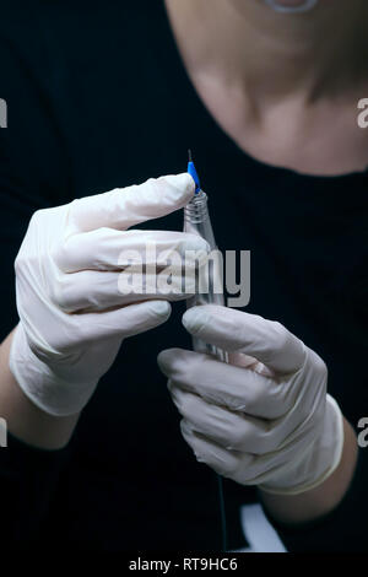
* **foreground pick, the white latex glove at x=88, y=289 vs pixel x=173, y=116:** The white latex glove at x=88, y=289
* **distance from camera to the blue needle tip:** 709 mm
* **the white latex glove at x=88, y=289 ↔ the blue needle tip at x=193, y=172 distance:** 103 mm
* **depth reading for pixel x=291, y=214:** 925 mm
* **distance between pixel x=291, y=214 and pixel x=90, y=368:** 248 mm
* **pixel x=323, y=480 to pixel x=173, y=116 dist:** 314 mm
